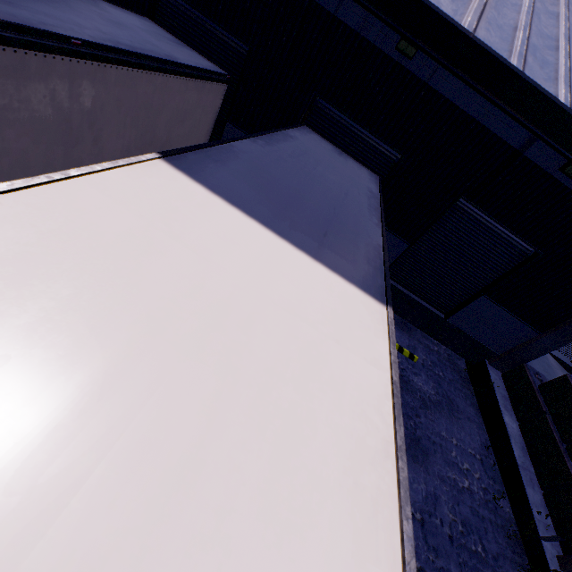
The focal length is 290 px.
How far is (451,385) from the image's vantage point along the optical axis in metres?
10.2

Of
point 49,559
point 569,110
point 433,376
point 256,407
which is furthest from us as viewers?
point 433,376

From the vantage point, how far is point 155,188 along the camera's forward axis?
2301mm

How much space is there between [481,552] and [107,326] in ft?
29.8

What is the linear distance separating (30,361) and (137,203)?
1.31 meters

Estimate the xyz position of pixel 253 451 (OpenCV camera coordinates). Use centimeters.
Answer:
(-14, 73, 126)

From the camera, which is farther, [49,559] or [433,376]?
[433,376]

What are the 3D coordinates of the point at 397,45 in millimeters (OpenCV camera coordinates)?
(2581, -5586, 6633)

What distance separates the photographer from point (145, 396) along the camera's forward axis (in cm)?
120

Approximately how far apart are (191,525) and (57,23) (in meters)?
5.94

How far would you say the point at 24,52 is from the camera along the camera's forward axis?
11.0ft

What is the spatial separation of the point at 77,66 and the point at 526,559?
13.1 meters

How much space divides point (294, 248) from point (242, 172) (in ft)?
4.47

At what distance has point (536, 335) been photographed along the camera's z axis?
32.3ft

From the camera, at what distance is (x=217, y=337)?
62.6 inches

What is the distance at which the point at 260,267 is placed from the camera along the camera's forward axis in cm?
226

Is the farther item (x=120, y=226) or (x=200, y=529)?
(x=120, y=226)

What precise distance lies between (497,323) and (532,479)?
460 centimetres

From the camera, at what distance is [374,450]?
5.22 ft

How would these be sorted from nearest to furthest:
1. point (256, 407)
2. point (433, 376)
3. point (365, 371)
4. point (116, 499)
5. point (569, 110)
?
point (116, 499), point (256, 407), point (365, 371), point (569, 110), point (433, 376)

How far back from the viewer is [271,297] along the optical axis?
2.07 metres

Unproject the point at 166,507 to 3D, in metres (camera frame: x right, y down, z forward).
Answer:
(-0.41, 0.77, 0.99)

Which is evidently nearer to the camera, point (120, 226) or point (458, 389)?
point (120, 226)
